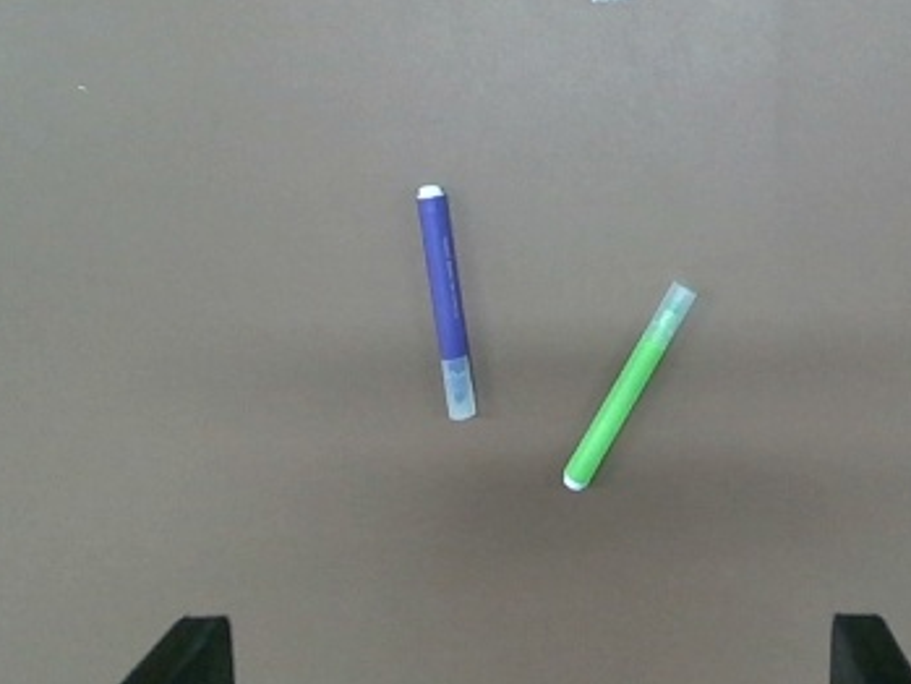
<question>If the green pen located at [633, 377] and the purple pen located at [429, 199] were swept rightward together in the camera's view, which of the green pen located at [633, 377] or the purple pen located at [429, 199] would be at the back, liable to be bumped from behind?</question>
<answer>the purple pen</answer>
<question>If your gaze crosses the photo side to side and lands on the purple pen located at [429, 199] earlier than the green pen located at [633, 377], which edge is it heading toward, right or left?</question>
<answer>right</answer>
